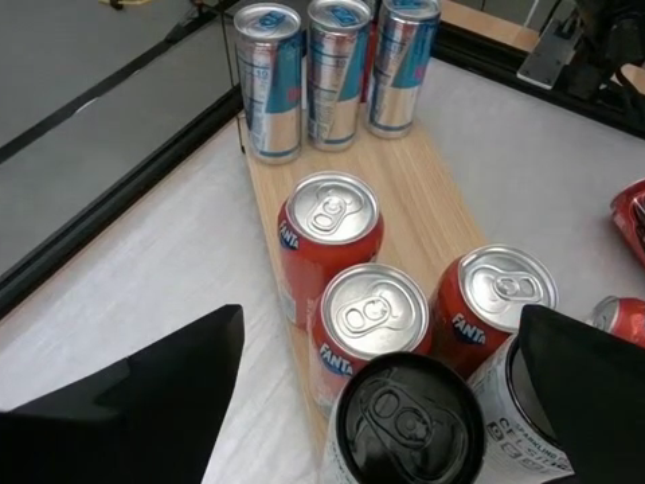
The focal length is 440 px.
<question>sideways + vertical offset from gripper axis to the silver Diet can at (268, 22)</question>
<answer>Left: 6.6 cm, up: 10.4 cm.</answer>
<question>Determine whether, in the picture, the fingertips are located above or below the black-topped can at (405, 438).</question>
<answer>Above.</answer>
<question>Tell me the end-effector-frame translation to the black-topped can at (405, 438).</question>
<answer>Right: 1.3 cm, down: 6.0 cm, forward: 2.4 cm.</answer>
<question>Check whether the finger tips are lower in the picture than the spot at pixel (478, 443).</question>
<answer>No.</answer>
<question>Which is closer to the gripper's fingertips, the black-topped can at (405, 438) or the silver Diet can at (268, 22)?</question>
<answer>The black-topped can.</answer>
